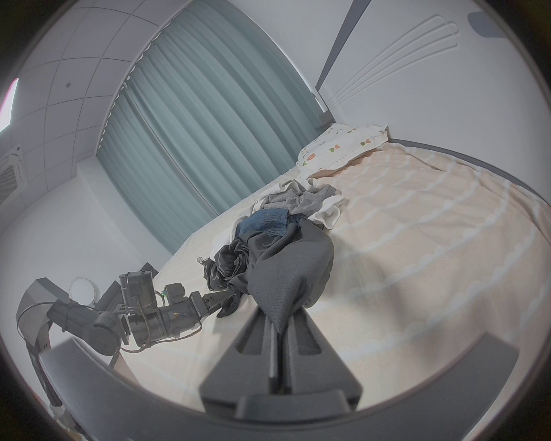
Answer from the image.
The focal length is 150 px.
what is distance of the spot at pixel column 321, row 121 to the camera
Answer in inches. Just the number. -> 48.9
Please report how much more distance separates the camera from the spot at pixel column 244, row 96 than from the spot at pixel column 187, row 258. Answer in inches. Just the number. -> 9.8
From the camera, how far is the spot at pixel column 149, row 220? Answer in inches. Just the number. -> 86.7
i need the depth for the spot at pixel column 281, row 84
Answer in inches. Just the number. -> 44.1
